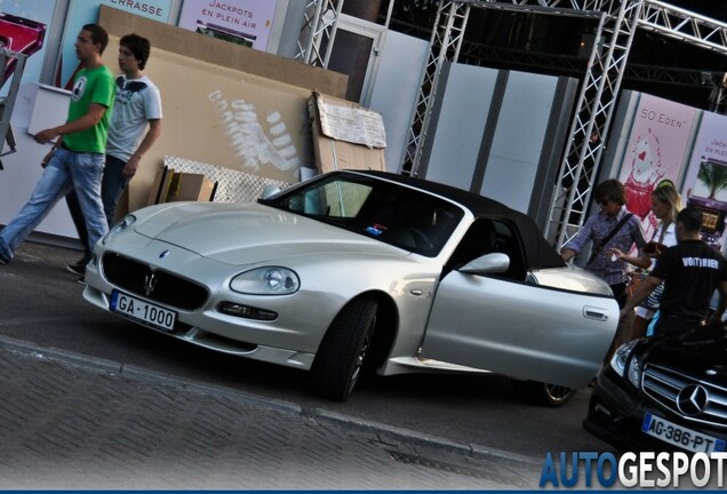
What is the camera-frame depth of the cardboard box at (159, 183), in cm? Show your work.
Edge pixels: (166, 166), (154, 204)
Physical size across the view ≈ 37.6 cm
Size in the image = √((166 − 154)² + (204 − 166)²) = 40 px
Focal length ≈ 1270 px
Depth = focal length × physical size / size in the image = 1270 × 37.6 / 40 = 1193.8 cm
